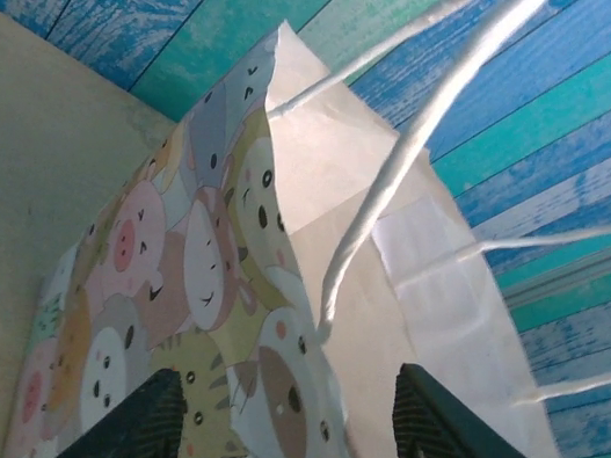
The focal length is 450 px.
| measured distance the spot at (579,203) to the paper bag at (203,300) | 30.8 in |
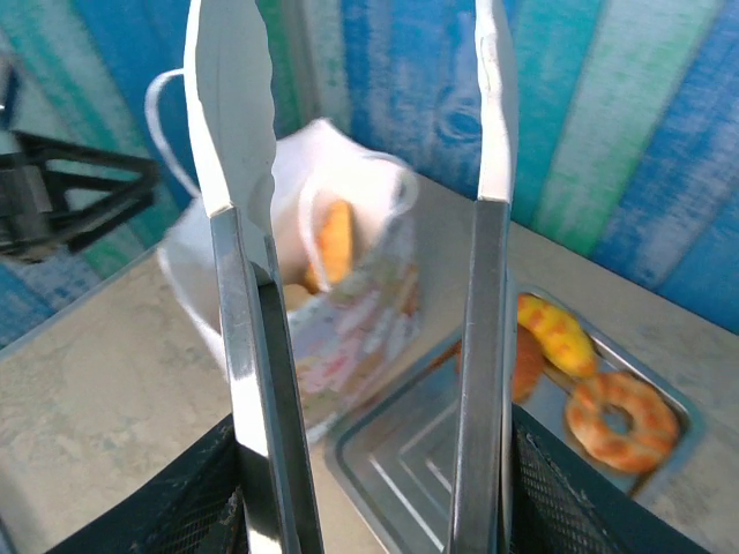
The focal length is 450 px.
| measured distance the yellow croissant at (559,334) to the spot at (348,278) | 12.8 in |
